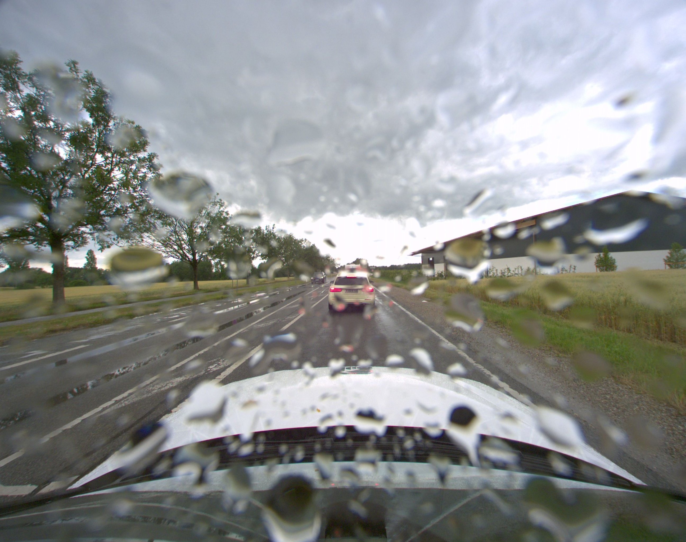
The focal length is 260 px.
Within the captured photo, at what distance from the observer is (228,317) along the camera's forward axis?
30.8 feet

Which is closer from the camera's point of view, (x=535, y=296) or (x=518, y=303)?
(x=535, y=296)

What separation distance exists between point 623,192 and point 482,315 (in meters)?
39.3

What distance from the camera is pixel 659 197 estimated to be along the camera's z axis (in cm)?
3206

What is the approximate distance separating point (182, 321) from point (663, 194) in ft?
169

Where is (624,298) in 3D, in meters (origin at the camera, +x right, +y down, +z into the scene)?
(7.89, 0.82, 7.32)

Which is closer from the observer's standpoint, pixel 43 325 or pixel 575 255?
pixel 43 325

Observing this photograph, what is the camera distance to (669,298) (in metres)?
6.47

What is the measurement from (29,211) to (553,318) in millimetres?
23927

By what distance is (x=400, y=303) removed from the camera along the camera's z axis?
12.0 m

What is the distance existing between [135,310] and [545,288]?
66.9ft

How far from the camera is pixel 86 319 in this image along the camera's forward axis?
11.5 meters

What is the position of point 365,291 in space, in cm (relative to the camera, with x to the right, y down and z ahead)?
(62, 78, 924)

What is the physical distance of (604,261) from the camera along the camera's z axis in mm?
27740

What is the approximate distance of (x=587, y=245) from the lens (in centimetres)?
3283

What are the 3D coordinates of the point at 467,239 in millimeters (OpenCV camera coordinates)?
(21872, -5489, 46948)

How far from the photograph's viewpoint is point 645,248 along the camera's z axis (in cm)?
3272

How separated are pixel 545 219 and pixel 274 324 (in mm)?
38379

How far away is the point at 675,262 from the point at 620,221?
7.34 metres

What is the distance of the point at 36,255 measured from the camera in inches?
664

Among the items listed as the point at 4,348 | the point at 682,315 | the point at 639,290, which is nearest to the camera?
the point at 682,315

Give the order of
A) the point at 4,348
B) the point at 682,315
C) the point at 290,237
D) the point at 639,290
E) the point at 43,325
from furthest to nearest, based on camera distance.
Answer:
the point at 290,237
the point at 43,325
the point at 639,290
the point at 4,348
the point at 682,315

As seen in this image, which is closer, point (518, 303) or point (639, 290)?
point (639, 290)
